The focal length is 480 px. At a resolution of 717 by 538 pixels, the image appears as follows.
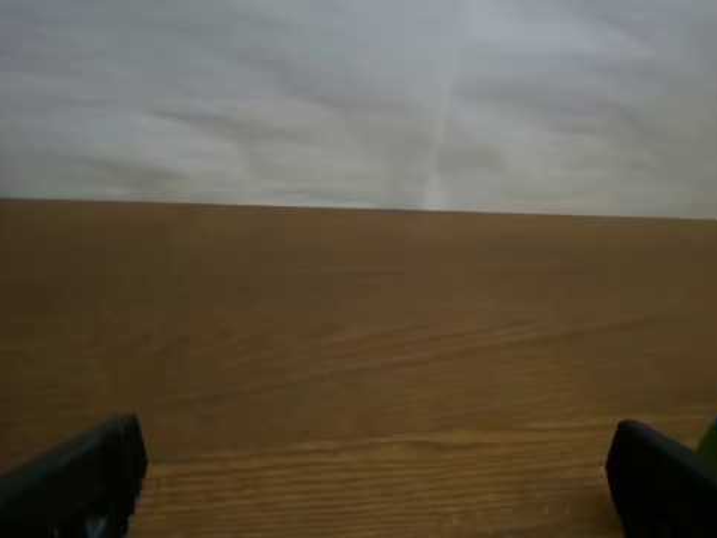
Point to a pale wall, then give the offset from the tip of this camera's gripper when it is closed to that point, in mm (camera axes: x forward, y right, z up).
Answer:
(381, 90), offset (492, 26, 254)

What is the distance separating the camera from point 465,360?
0.406 meters

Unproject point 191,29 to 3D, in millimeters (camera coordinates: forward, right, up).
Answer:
(521, -178, 257)

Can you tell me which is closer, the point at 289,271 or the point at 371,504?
the point at 371,504

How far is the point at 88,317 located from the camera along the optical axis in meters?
0.399

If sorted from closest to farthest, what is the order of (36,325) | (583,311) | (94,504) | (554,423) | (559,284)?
(94,504) → (554,423) → (36,325) → (583,311) → (559,284)

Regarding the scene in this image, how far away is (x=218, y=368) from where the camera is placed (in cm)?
36.5

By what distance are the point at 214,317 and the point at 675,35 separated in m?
0.672

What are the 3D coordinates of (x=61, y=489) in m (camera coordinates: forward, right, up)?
(0.076, -0.046, -0.035)

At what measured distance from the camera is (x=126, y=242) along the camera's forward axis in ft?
1.673

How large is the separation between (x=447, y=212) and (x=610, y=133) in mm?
258

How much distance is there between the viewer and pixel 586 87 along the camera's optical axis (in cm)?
63.2

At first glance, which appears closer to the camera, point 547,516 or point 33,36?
point 547,516

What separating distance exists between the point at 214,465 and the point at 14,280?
0.921 feet

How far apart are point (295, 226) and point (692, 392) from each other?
1.430ft

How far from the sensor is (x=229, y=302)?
44.0 cm

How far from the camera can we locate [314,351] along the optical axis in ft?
1.294

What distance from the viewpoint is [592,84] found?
24.88 inches
